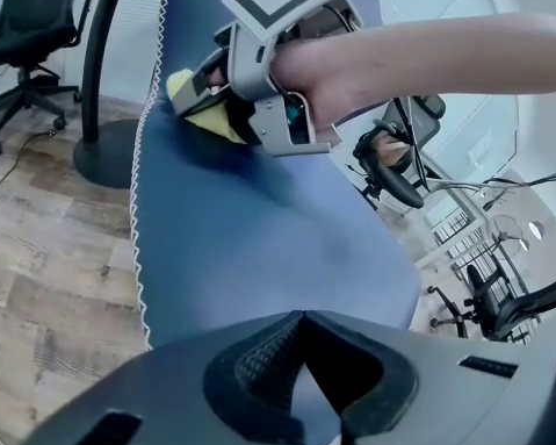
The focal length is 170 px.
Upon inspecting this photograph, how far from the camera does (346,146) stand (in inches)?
51.19

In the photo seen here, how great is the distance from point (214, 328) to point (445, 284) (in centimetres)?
242.9

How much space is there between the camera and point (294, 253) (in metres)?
0.157

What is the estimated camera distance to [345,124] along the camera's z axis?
1.164m

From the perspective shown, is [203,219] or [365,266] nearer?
[203,219]

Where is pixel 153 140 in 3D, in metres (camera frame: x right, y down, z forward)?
(-0.131, -0.085, 0.157)

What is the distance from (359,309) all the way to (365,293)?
0.081 feet

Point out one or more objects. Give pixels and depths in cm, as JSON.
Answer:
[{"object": "seat", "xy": [265, 245], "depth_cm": 14.7}]

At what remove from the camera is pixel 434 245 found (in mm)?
2094

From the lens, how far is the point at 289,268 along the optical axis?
14.4 cm

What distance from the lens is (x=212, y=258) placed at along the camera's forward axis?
0.389 ft

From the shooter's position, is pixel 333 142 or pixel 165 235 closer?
pixel 165 235

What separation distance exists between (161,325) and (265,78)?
161mm

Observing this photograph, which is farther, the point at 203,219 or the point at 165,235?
the point at 203,219

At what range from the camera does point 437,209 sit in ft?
7.113

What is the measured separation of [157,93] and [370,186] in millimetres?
1298

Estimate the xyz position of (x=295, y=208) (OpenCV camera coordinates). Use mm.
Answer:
(20, -16, 200)

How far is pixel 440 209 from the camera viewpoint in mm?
2153
